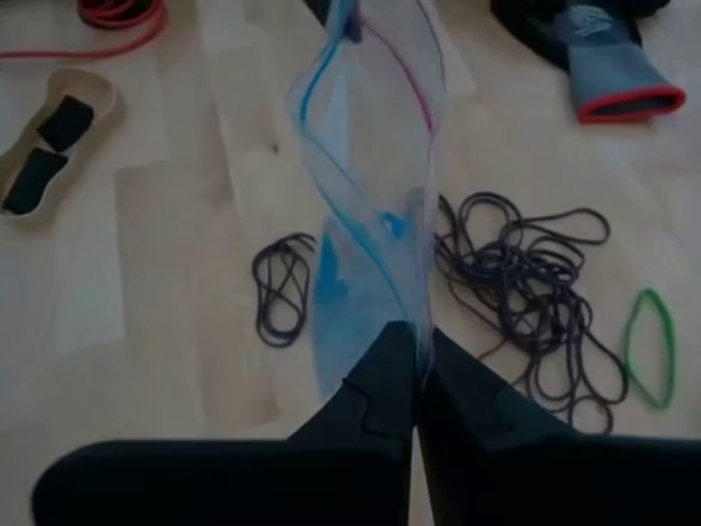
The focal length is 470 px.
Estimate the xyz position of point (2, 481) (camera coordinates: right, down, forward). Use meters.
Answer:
(-0.197, 0.123, 0.270)

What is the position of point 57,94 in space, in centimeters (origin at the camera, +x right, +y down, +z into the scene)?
(-23.2, -13.4, 38.0)

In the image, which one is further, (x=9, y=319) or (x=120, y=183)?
(x=120, y=183)

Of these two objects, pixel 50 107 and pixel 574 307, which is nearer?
pixel 574 307

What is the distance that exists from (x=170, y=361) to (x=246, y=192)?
0.13 meters

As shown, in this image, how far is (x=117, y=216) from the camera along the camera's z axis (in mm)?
346

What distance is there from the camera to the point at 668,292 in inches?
12.46

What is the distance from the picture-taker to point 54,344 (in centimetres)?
30.5

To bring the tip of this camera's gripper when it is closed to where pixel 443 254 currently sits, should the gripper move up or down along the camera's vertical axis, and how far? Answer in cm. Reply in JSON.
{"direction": "up", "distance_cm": 2.5}

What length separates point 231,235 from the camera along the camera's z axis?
33.9cm

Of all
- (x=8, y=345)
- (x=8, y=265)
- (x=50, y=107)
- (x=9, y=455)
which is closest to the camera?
(x=9, y=455)

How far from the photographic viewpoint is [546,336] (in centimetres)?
30.1

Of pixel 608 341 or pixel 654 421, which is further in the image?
pixel 608 341

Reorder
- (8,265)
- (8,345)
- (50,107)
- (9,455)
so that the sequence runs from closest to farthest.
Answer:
(9,455)
(8,345)
(8,265)
(50,107)

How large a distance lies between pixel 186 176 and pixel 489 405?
0.34m

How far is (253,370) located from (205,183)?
14.9 centimetres

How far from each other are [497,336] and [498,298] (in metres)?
0.03

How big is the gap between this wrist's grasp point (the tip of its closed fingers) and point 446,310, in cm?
21.0

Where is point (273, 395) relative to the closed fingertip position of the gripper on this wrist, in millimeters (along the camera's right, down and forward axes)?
(-60, 61, 181)

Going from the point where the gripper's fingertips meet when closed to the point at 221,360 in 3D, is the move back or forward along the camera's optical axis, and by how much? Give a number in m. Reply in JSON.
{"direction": "forward", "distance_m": 0.191}

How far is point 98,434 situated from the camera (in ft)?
0.92

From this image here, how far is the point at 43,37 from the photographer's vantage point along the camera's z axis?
429mm

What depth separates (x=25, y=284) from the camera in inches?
12.74

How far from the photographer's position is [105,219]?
34.5cm

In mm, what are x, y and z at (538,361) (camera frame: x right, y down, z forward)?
(117, 61, 292)

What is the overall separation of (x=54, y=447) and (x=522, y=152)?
14.75 inches

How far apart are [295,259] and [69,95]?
23.7 centimetres
